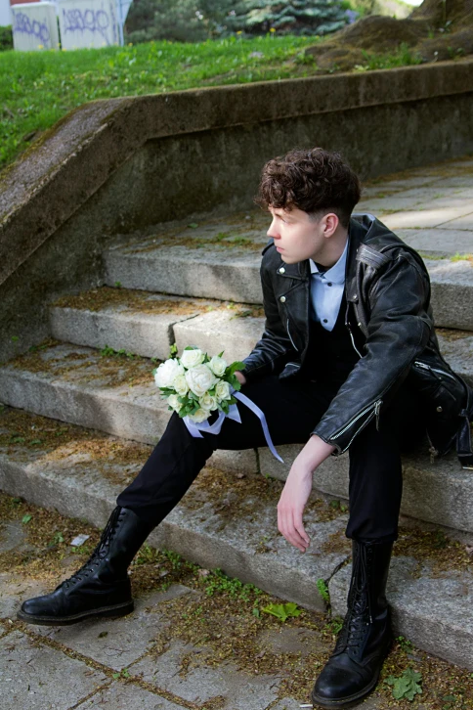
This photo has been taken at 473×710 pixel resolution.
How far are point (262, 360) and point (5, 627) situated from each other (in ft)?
4.60

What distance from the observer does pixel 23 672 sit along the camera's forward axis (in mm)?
2772

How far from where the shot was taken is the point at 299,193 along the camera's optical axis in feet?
8.41

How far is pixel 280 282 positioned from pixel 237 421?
21.1 inches

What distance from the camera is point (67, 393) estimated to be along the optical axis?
421cm

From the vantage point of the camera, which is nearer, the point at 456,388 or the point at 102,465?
the point at 456,388

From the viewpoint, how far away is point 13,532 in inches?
147

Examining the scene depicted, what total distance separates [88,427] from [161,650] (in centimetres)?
166

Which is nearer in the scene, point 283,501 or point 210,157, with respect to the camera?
point 283,501

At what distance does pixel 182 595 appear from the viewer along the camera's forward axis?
310 cm

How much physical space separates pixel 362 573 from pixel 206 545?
2.70ft

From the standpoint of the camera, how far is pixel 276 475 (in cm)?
346

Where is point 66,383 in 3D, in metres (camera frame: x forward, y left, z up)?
(4.24, 0.89, -0.15)

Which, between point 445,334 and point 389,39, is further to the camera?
point 389,39

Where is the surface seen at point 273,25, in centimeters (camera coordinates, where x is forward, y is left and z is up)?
(1725, -78, 703)

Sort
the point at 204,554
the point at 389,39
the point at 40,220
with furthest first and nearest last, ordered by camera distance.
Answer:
the point at 389,39, the point at 40,220, the point at 204,554

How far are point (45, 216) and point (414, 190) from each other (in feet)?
8.58

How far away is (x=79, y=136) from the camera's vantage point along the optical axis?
478 cm

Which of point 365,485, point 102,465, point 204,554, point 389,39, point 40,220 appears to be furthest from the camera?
point 389,39

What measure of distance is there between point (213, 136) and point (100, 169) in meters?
0.91

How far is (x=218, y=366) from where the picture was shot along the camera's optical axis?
2.75 metres

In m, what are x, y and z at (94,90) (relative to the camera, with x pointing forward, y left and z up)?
(6.50, 1.15, 2.13)

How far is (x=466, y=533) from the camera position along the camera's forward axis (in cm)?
285
